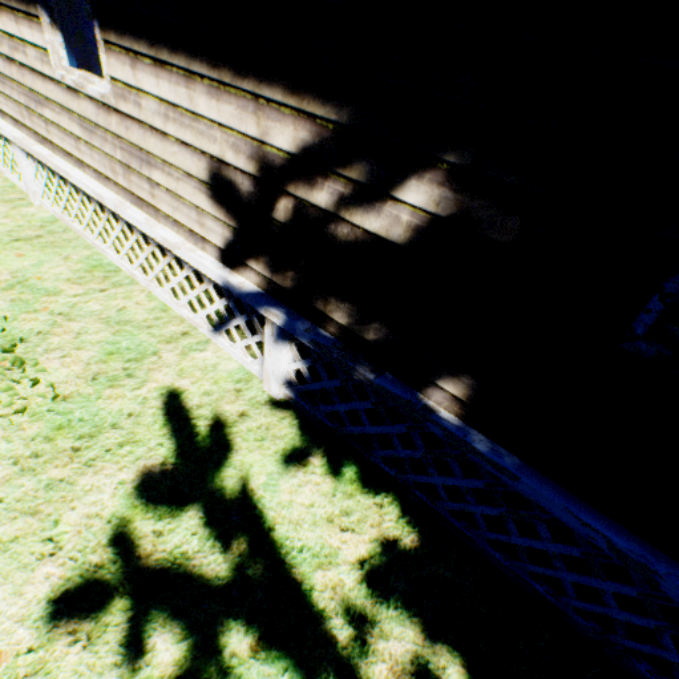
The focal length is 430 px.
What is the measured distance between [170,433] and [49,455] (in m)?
0.87

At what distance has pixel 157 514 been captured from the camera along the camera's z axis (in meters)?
2.93

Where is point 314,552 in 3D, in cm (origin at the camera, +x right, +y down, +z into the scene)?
(-18, 145, 291)

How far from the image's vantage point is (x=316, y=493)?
3239mm

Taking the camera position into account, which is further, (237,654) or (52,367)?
(52,367)

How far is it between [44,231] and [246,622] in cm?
541

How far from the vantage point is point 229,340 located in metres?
4.20

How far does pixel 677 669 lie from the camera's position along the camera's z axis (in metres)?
2.48

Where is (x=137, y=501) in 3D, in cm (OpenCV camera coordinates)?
(-145, 116, 298)

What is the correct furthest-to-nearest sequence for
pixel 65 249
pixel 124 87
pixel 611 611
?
1. pixel 65 249
2. pixel 124 87
3. pixel 611 611

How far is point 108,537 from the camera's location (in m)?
2.77

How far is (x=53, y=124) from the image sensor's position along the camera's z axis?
172 inches

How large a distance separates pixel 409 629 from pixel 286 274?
7.92 ft

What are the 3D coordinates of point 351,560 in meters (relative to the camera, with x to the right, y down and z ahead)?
(0.08, 1.50, 2.91)

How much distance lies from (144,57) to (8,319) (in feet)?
9.57

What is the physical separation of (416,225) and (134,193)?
2996 mm

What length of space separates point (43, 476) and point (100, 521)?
23.8 inches

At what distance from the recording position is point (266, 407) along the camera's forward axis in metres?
3.79

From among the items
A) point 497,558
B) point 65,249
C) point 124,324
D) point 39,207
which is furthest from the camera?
point 39,207

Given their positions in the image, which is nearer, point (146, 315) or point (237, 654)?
point (237, 654)

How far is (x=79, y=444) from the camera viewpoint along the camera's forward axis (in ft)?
10.6

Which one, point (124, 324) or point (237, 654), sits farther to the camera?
point (124, 324)

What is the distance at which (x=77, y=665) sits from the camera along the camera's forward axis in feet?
7.44
